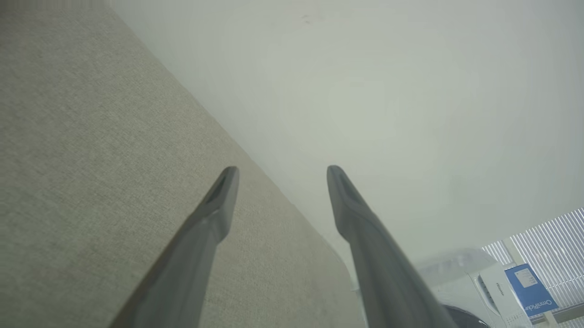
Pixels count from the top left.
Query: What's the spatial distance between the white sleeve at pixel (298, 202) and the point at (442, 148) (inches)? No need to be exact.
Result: No white sleeve visible
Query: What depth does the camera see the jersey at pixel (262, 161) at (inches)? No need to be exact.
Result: No jersey visible
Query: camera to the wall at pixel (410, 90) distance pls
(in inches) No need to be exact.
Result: Around 24 inches
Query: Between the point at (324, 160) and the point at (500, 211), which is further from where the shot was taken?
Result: The point at (500, 211)
